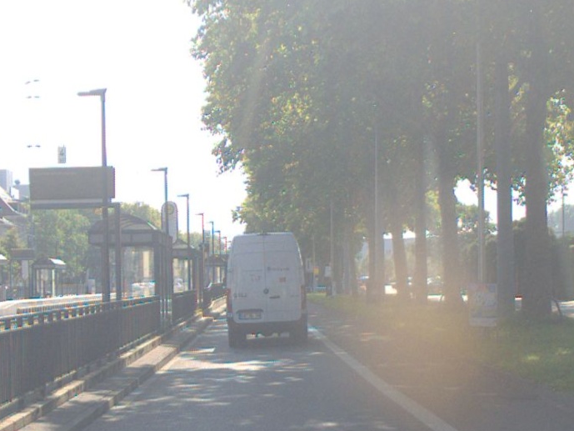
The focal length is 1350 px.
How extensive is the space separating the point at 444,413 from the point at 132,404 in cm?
432

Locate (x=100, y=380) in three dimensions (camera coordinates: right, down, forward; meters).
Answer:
(-2.75, 2.32, 19.72)

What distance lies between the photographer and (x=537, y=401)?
17023 millimetres

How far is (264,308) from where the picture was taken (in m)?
31.7

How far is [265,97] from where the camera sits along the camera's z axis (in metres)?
47.8

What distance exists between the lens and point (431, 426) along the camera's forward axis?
566 inches

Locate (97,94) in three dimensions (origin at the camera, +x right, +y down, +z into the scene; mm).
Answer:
(-3422, -2079, 24383)

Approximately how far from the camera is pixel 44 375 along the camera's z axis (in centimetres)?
1548

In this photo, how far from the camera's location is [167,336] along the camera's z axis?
34.4m

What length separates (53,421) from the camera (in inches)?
555

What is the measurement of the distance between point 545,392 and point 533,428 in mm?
3808

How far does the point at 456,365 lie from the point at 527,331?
302 inches

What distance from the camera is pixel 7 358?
13277mm

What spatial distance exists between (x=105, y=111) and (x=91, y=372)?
6.13 meters

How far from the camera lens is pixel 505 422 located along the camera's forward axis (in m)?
14.6

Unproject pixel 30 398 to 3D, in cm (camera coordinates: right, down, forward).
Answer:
(-292, 197, 1516)

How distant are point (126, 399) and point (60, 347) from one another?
1.65 m
